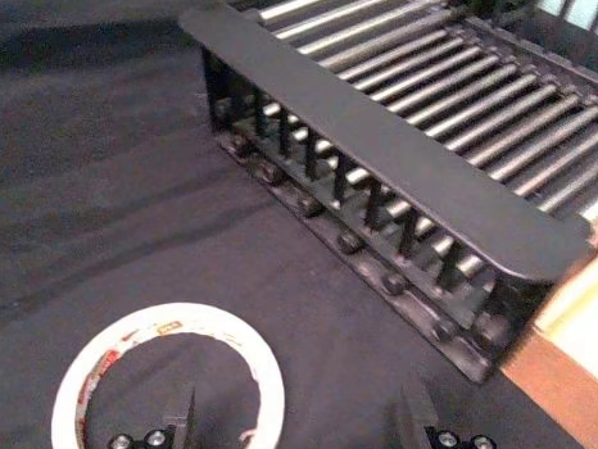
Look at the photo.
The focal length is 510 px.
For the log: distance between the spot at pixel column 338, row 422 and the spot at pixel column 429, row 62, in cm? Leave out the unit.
28.0
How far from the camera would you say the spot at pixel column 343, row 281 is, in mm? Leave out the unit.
255
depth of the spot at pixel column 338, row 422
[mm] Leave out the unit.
205
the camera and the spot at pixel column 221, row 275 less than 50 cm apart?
yes
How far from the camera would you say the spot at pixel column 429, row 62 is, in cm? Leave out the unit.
38.2
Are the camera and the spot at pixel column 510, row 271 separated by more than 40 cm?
no
